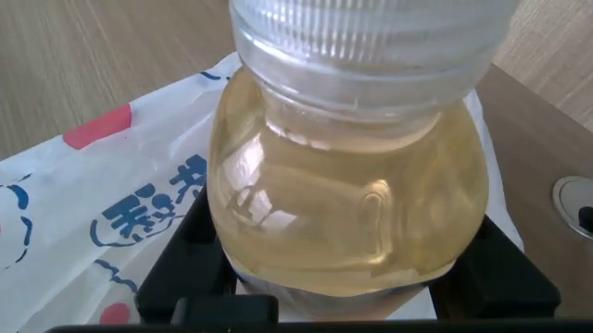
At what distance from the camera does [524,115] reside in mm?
301

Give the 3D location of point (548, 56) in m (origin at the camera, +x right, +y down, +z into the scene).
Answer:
(0.234, -0.098, 0.275)

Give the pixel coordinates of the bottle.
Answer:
(347, 185)

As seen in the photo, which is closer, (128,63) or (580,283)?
(580,283)

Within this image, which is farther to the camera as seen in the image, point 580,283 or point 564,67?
point 564,67

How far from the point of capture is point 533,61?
28.7 centimetres

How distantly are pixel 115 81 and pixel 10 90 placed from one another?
9.5 cm

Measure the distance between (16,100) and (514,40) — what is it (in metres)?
0.484

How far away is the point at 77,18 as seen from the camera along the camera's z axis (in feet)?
1.170

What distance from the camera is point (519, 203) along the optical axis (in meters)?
0.248

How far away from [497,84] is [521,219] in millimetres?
159

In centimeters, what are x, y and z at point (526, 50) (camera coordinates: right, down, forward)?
(22.3, -10.9, 28.7)

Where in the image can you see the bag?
(111, 213)

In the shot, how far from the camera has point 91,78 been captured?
304 millimetres

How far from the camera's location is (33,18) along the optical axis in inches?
13.85

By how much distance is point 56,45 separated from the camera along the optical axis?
1.078 ft

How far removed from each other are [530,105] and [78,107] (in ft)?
1.464

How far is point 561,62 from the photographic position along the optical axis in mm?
269

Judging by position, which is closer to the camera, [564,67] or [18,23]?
[564,67]
